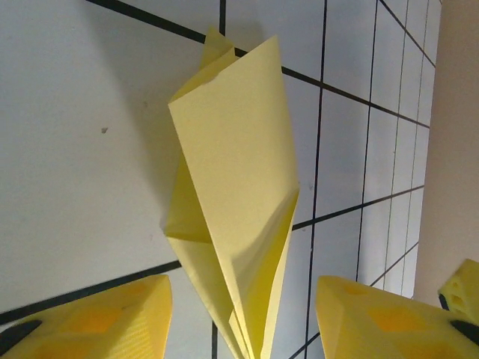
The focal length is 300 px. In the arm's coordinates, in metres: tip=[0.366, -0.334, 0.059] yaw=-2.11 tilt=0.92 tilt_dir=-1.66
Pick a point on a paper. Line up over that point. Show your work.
Paper: pixel (236, 194)
Spot straight below the gripper: (157, 255)
Error right in the picture ≈ 0.026 m
Error up in the picture ≈ 0.025 m
Picture right, in the arm's axes = (cos(yaw), sin(yaw)) = (cos(-2.11), sin(-2.11)) = (-0.513, -0.858)
Picture up, in the arm's axes = (-sin(yaw), cos(yaw)) = (0.858, -0.513)
Move = error right × picture right + error up × picture up = 0.026 × (-0.513, -0.858) + 0.025 × (0.858, -0.513) = (0.008, -0.035) m
New position = tip + move = (0.366, -0.334) + (0.008, -0.035) = (0.374, -0.369) m
Distance to move = √(0.008² + (-0.035)²) = 0.036 m
Lined up already (within 0.02 m)? 0.036 ≥ 0.02, so no
